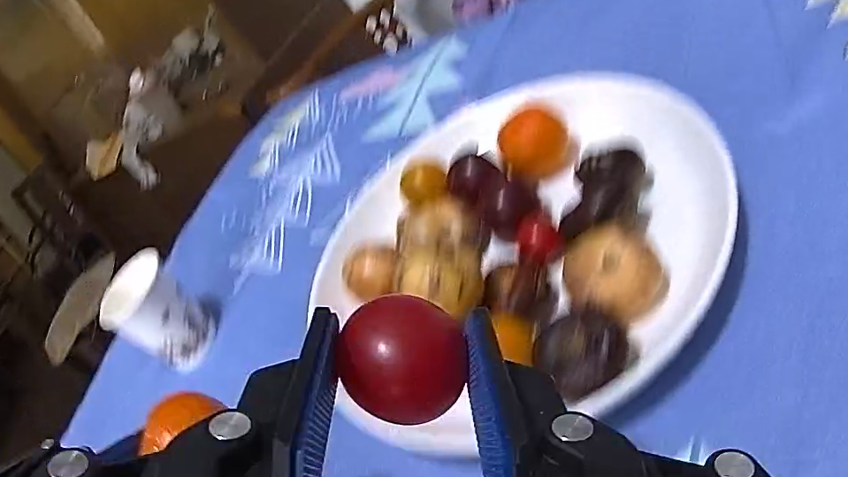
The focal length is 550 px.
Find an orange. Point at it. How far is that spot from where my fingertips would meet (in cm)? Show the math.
Where the fingertips would meet: at (408, 336), depth ≈ 12.9 cm
Orange: at (534, 144), depth ≈ 32.9 cm
Ahead = object depth - fingertip depth = 32.9 - 12.9 = 20.0 cm
Right of the fingertips ≈ 8.0 cm
Down from the fingertips ≈ -6.2 cm
Straight-line distance = sqrt(ahead^2 + right^2 + down^2) = sqrt(20.0^2 + 8.0^2 + (-6.2)^2) = 22.4 cm
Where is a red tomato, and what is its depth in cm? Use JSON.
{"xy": [401, 356], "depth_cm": 11.6}
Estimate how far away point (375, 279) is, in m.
0.321
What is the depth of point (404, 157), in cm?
40.3
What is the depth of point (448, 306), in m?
0.245
